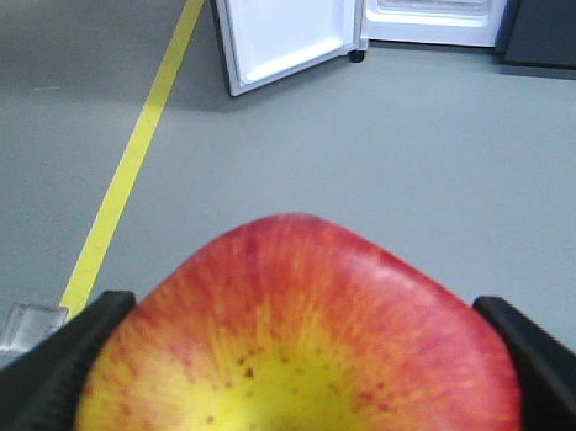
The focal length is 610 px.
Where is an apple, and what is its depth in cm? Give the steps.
Location: (297, 366)
Endpoints: (98, 357), (508, 357)
Size in the image = 508 - 98 = 410 px
Physical size ≈ 6.3 cm
Depth = focal length × physical size / size in the image = 610 × 6.3 / 410 = 9.4 cm
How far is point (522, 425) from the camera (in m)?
0.091
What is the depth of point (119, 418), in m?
0.087
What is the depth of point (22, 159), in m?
1.538
